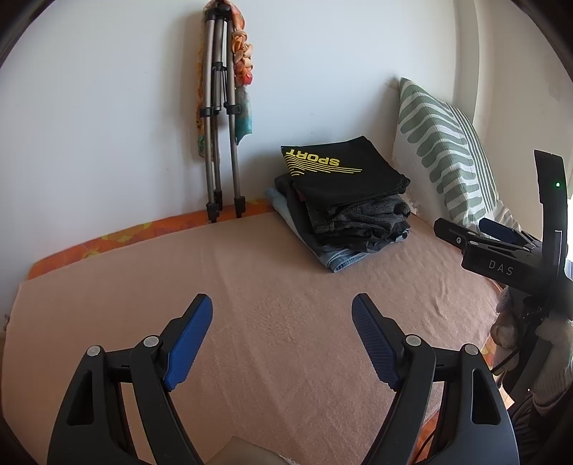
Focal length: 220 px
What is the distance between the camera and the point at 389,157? 73.2 centimetres, roughly.
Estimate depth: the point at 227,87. Looks like 34.7 centimetres.
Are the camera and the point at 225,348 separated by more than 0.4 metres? no
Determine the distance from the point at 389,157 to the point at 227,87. It's about 64.0 centimetres.
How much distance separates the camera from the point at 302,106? Roughly 49.8 centimetres.
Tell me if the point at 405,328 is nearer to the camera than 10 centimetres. no
